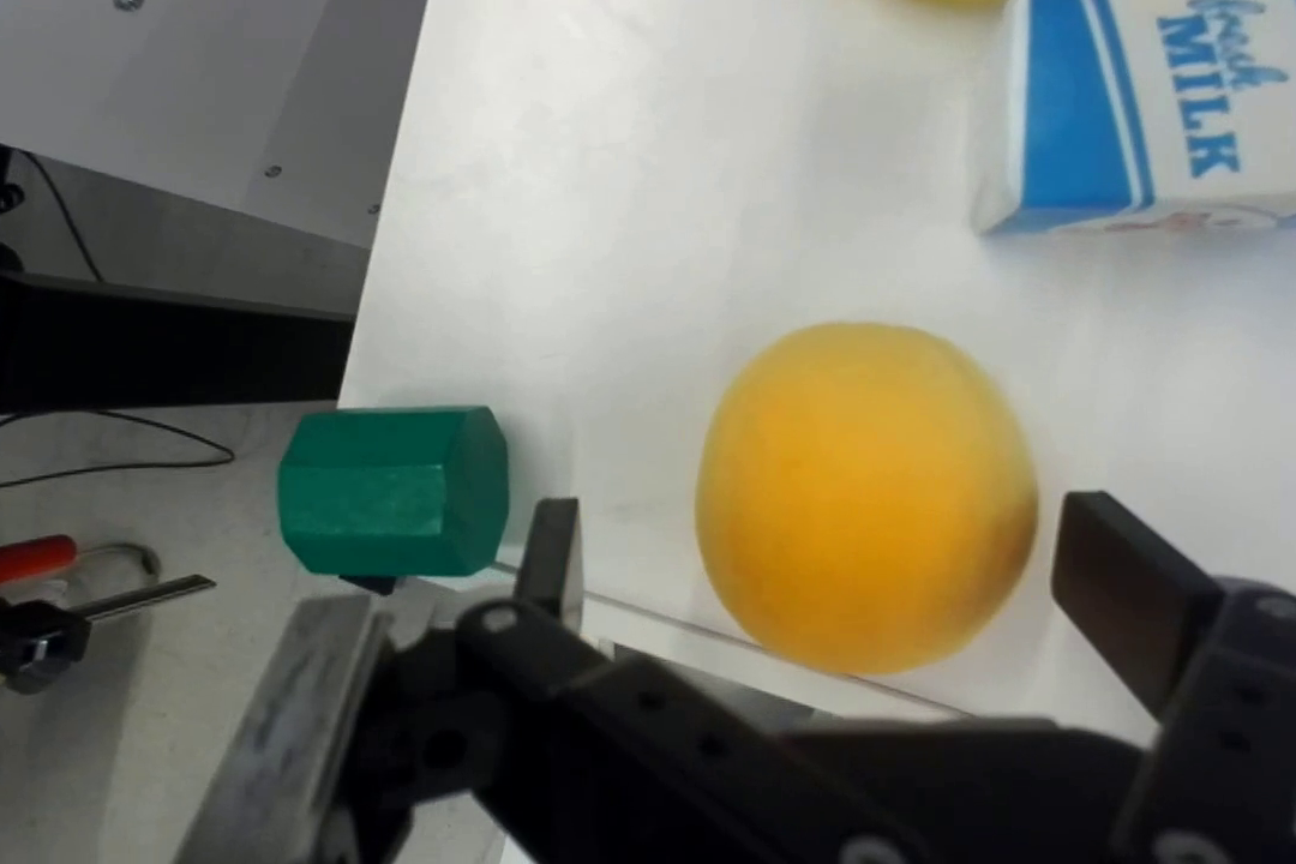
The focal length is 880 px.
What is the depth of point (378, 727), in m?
0.104
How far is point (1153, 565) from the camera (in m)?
0.132
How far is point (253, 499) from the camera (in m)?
1.153
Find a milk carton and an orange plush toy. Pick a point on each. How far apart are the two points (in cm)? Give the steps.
Milk carton: at (1219, 109), depth ~ 14.7 cm
Orange plush toy: at (865, 492), depth ~ 15.9 cm
Difference in the image plane ~ 8.6 cm
Depth difference = 15.9 - 14.7 = 1.2 cm
Distance = sqrt(difference in the image plane**2 + depth difference**2) = sqrt(8.6**2 + 1.2**2) = 8.7 cm
